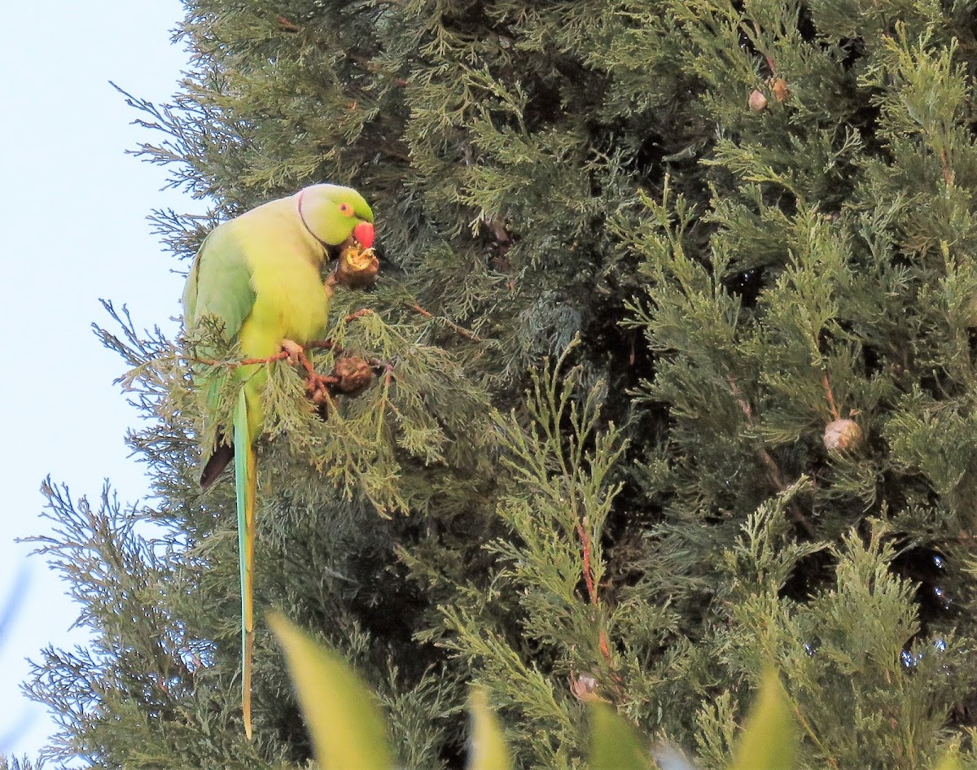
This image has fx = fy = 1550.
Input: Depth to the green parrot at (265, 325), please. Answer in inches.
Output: 41.5 inches
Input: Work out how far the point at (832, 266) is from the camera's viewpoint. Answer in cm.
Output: 96.6 centimetres
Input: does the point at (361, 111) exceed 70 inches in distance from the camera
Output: no
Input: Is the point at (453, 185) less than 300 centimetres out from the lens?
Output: yes
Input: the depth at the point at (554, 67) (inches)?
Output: 48.1 inches
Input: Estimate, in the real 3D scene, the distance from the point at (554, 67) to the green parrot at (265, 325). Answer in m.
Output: 0.337 metres
